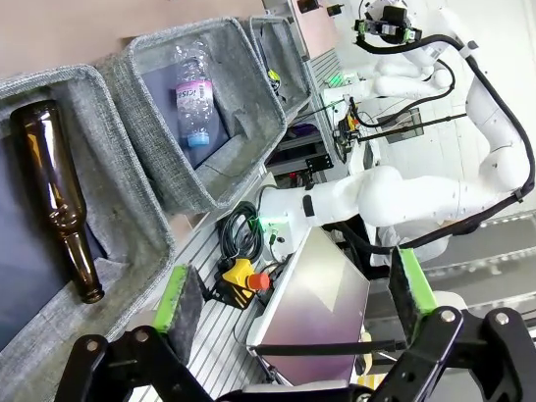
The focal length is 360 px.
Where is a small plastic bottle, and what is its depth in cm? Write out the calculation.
Location: (193, 88)
Edge pixels: (177, 103), (212, 99)
Apparent span = √((212 − 177)² + (103 − 99)²) = 35 px
Actual span ≈ 5.3 cm
Depth = focal length × actual span / apparent span = 360 × 5.3 / 35 = 54.5 cm
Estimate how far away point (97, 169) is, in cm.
33.8
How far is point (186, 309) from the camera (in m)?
0.12
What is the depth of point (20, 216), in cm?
26.9
